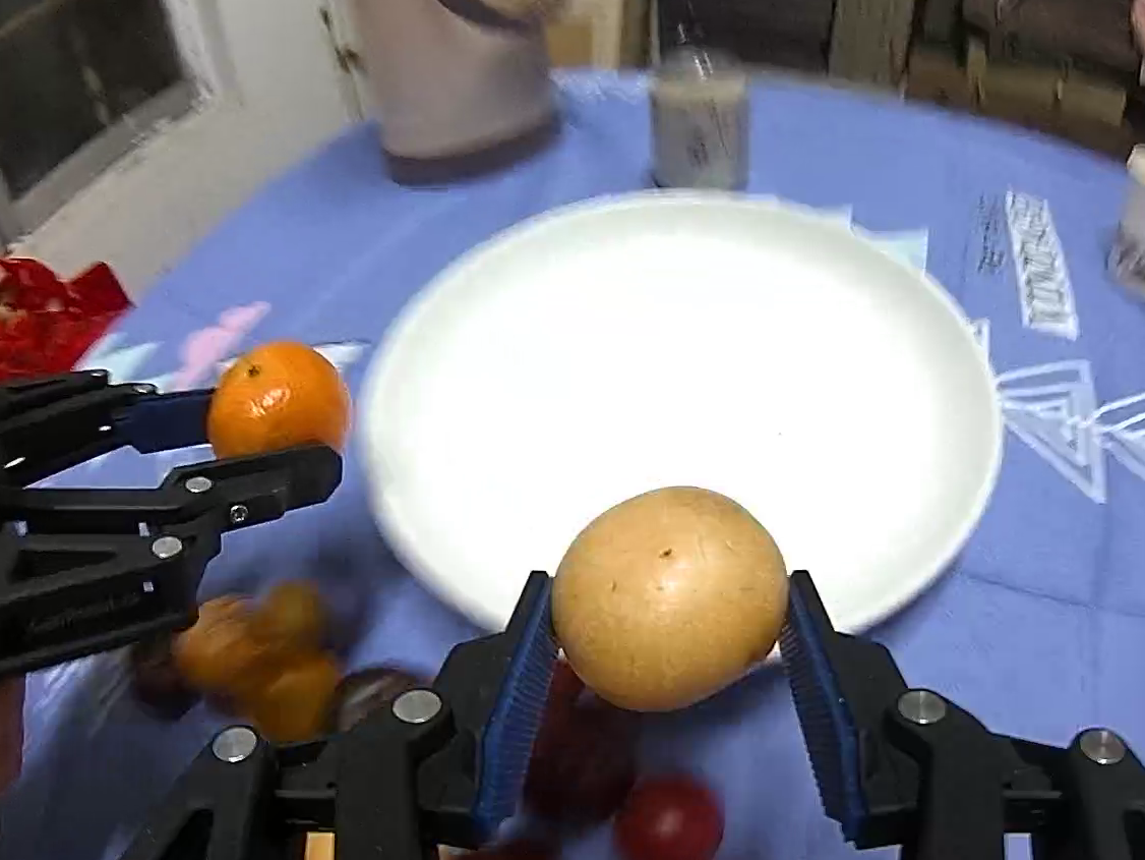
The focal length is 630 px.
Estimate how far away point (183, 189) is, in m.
0.973
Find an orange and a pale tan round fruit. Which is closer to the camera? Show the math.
Orange: pixel (283, 395), depth ≈ 15.6 cm
Pale tan round fruit: pixel (673, 588), depth ≈ 10.2 cm
Depths: 10.2 < 15.6
Answer: pale tan round fruit
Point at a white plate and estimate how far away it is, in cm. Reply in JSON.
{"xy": [616, 349], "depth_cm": 29.5}
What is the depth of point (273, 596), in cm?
19.4
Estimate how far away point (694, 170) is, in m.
0.379
